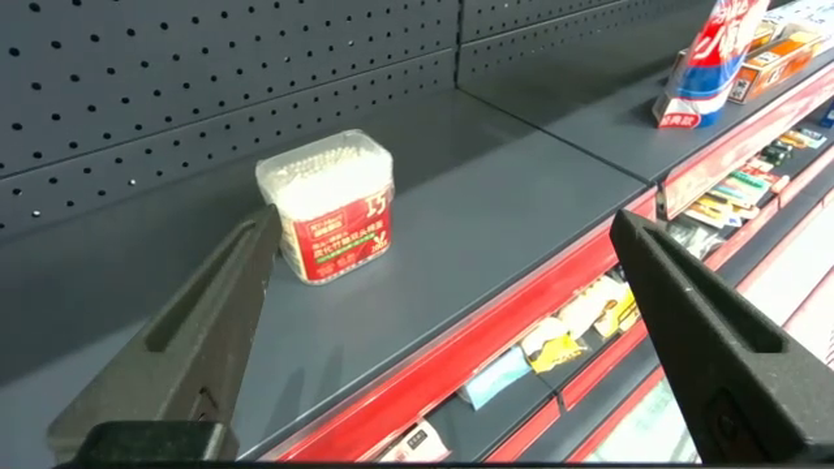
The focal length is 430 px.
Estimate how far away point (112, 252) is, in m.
0.381
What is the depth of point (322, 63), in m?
0.488
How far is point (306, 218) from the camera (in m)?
0.295
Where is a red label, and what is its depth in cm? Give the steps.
Pixel: (345, 236)
Edge pixels: (302, 253), (389, 222)
Size in the image = sqrt((389 - 302)^2 + (253 - 222)^2) = 92 px
True size ≈ 7.1 cm
Distance from the camera = focal length * true size / size in the image = 430 * 7.1 / 92 = 33.2 cm
